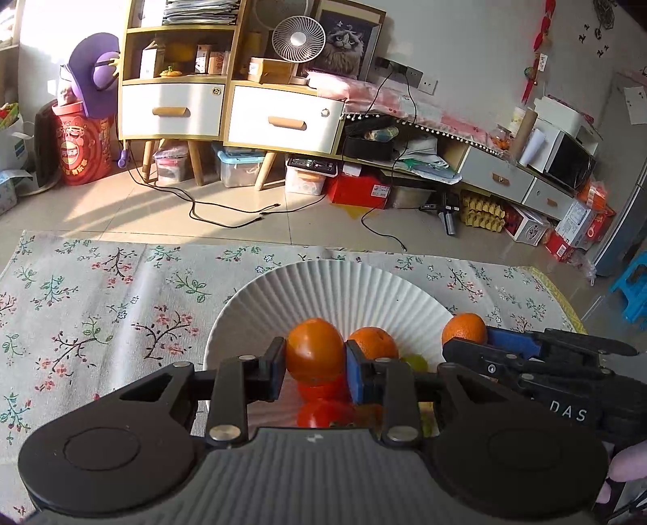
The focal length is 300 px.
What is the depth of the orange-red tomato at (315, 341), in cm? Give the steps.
Actual span ≈ 3.2 cm
Edge pixels: (315, 318), (315, 384)
Span in pixels = 384 - 318 = 66 px
Distance from the camera = focal length × actual span / span in pixels = 300 × 3.2 / 66 = 14.5 cm
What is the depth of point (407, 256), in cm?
35.5
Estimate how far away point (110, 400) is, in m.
0.061
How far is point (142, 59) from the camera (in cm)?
64.1
